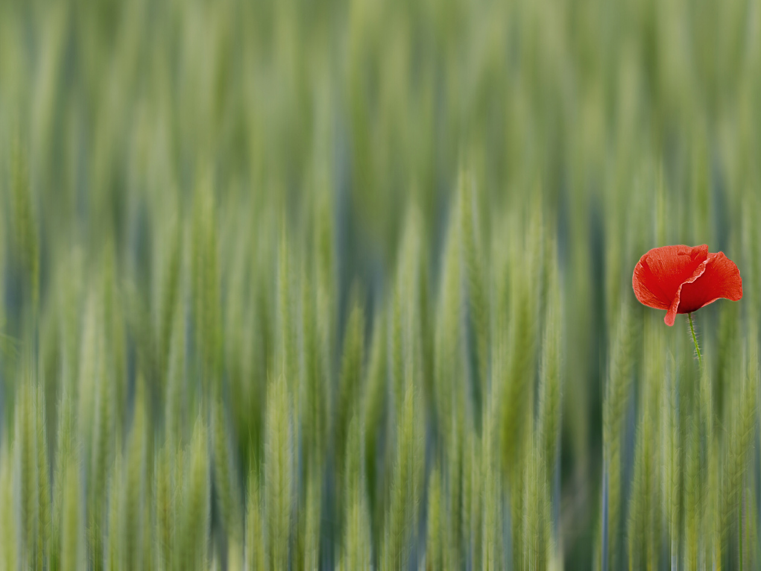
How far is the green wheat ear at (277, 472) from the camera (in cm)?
402.1
